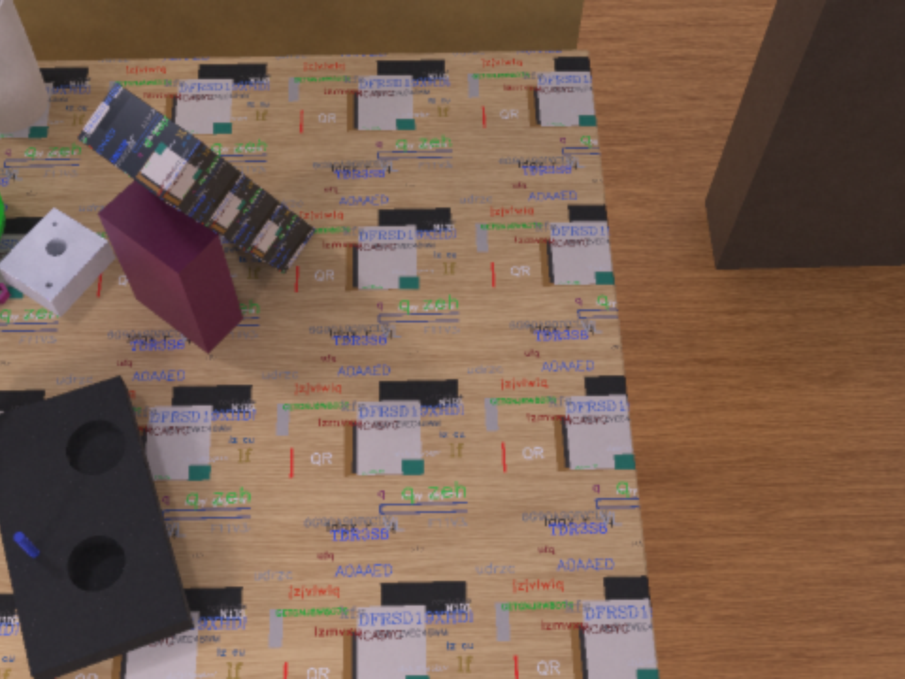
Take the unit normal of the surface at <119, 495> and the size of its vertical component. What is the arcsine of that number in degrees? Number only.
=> 90
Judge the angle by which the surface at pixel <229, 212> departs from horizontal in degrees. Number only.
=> 90
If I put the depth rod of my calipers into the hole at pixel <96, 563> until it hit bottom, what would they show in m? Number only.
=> 0.020
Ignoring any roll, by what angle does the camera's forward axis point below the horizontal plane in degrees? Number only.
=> 63
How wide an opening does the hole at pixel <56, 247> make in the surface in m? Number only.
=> 0.018
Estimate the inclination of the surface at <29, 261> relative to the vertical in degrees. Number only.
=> 90
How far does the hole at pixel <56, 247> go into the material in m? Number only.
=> 0.022
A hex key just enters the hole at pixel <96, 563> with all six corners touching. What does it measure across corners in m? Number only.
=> 0.042
